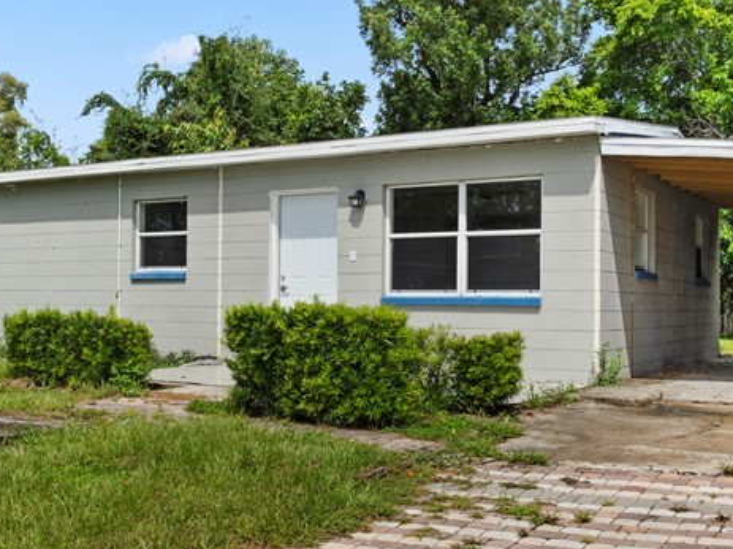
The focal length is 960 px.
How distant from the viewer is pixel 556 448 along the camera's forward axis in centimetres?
740

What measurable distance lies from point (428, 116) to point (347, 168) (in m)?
19.5

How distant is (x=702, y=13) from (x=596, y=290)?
21920 mm

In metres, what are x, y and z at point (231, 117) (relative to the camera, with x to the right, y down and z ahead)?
(-3.98, -4.58, 28.13)

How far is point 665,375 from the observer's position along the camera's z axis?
12513 mm

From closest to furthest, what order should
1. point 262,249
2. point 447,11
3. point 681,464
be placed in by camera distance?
point 681,464 < point 262,249 < point 447,11

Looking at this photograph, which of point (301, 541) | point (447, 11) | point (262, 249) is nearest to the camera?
point (301, 541)

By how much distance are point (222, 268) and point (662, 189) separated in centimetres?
621

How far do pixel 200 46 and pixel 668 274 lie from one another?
60.6 ft

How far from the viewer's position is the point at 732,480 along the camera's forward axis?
6288 mm

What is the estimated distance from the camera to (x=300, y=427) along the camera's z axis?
7902 mm

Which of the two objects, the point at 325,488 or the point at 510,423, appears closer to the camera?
the point at 325,488

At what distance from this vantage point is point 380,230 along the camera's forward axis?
12283 millimetres

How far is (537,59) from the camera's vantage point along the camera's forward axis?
3175 centimetres

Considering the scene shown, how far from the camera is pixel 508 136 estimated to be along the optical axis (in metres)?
11.1

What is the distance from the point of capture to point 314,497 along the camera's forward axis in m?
5.28

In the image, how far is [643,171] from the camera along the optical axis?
487 inches

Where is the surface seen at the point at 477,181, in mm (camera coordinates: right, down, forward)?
(1315, -1112, 11669)

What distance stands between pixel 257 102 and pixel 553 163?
18.1 m

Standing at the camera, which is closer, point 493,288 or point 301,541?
point 301,541

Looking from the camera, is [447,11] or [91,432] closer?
[91,432]

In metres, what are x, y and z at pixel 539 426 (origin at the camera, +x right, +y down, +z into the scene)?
(1.50, 1.34, 8.45)

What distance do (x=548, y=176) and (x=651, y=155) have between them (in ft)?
3.69
